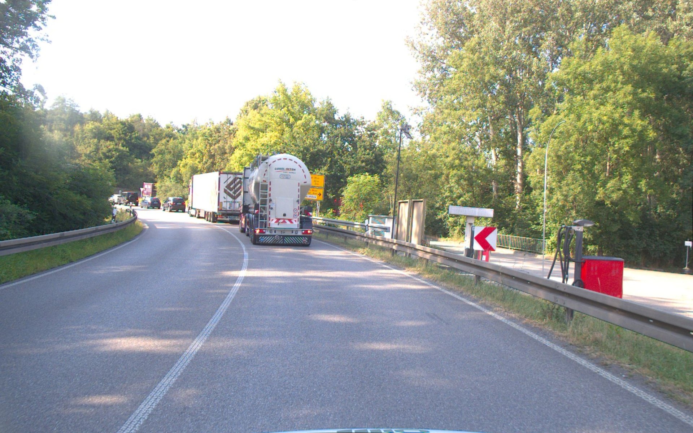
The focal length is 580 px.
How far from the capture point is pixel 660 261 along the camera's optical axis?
41556 mm

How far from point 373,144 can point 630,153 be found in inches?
950

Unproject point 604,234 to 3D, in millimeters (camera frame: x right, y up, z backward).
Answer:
(16913, -1350, -39131)

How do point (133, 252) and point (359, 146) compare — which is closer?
point (133, 252)

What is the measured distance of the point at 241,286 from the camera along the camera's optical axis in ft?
37.6

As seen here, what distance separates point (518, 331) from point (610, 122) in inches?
1250

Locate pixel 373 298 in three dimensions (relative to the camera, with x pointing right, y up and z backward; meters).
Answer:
(0.38, -1.45, -10.32)

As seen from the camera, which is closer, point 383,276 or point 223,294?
point 223,294

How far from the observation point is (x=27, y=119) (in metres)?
19.0

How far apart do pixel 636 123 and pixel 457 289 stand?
2939 cm

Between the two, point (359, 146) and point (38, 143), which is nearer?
point (38, 143)

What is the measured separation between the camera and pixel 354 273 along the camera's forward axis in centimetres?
1446

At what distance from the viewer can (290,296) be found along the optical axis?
10.3 metres

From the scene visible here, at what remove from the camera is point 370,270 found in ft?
51.1

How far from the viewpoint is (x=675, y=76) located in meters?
39.9

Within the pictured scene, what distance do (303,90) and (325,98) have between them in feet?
8.07

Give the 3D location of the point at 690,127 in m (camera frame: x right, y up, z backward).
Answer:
(22.24, 5.37, -38.32)

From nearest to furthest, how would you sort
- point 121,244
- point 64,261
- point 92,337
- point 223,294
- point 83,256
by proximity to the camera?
point 92,337 → point 223,294 → point 64,261 → point 83,256 → point 121,244

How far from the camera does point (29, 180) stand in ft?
59.7

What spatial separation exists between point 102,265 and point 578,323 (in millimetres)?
11808

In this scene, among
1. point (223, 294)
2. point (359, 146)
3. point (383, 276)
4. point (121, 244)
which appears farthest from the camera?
point (359, 146)

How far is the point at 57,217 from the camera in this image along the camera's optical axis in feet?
70.5

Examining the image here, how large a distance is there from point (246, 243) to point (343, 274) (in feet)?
41.0
